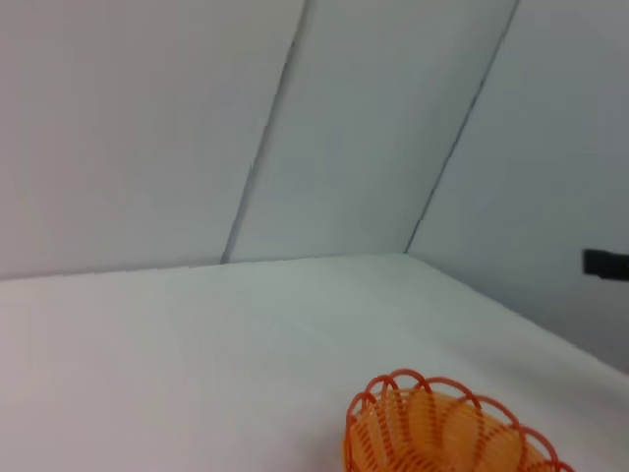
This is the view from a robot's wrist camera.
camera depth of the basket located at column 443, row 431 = 383 millimeters
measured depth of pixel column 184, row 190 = 495 millimeters
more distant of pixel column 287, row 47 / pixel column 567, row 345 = pixel column 567, row 345
